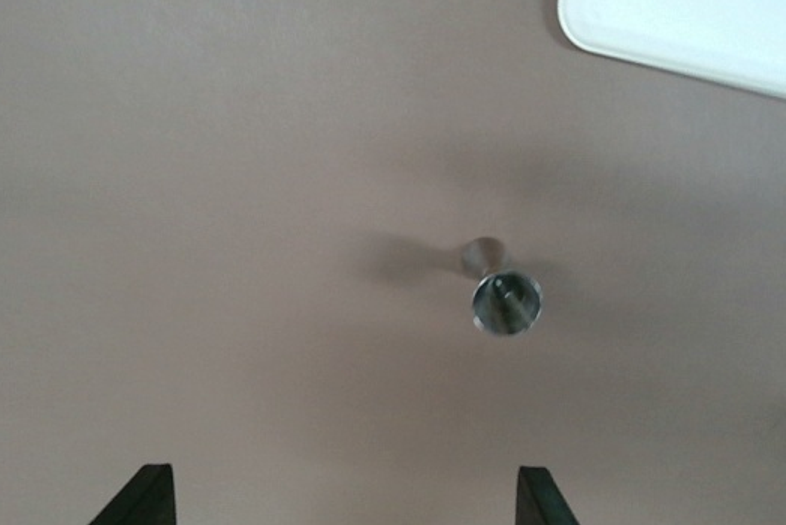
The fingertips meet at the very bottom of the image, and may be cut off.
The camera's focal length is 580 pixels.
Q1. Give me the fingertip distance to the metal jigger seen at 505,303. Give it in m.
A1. 0.258 m

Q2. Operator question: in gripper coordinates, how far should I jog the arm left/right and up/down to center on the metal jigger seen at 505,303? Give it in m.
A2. 0.095 m right and 0.026 m up

